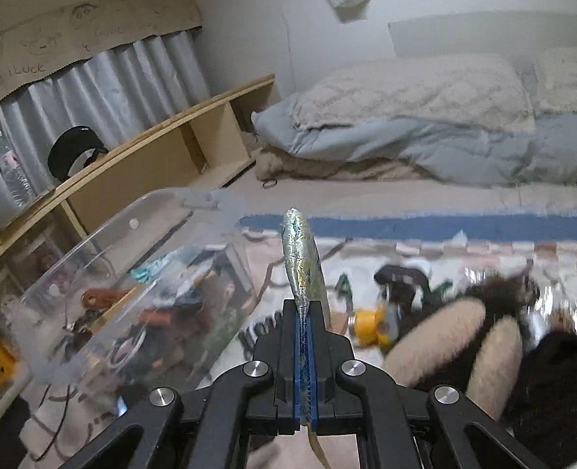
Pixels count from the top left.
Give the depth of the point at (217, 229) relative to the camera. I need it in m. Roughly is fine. 0.39 m.
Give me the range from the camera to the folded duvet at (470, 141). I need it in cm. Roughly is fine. 58 cm.
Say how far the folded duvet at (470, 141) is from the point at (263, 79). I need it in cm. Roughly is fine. 93 cm.
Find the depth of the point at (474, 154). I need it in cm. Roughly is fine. 58 cm.
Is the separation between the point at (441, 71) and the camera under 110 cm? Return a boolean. True
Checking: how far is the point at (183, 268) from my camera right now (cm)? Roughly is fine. 37 cm.
